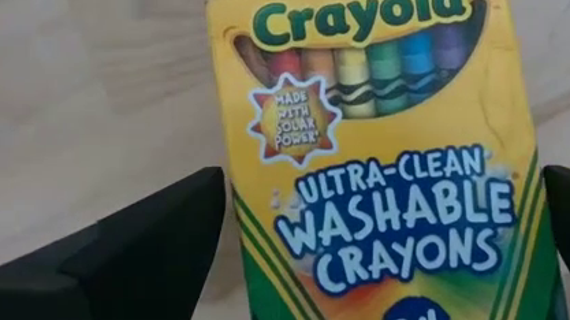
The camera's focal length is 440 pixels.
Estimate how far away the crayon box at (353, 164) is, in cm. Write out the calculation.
True span ≈ 6.9 cm
Edge pixels: (231, 185), (535, 135)
Span in pixels = sqrt((535 - 231)^2 + (185 - 135)^2) = 308 px
Depth = focal length * true span / span in pixels = 440 * 6.9 / 308 = 9.9 cm
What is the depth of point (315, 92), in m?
0.100
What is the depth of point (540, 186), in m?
0.098
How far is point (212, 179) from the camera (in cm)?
10.1
